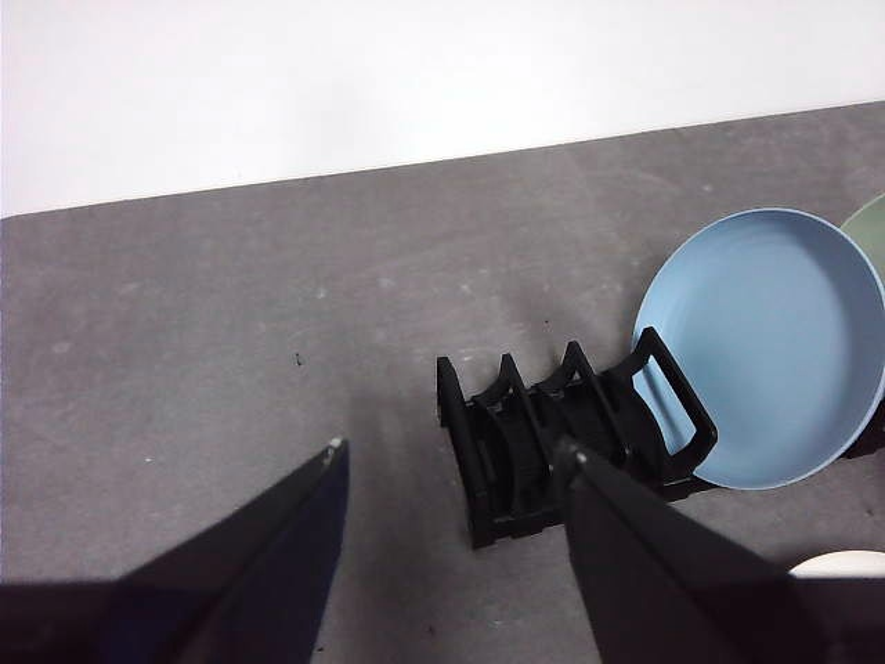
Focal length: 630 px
(1) How far do the arm's fingertips sit from the blue plate @ (761,347) in cm?
Solution: 40.8 centimetres
